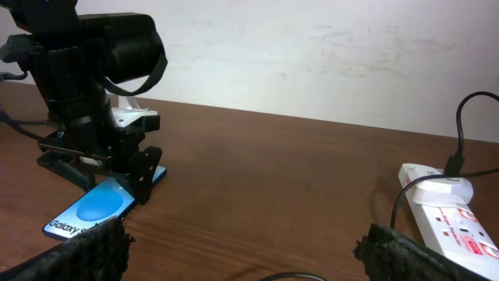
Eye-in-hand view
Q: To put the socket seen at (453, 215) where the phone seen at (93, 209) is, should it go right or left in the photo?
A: left
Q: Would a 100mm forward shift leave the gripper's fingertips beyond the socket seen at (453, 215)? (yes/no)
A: no
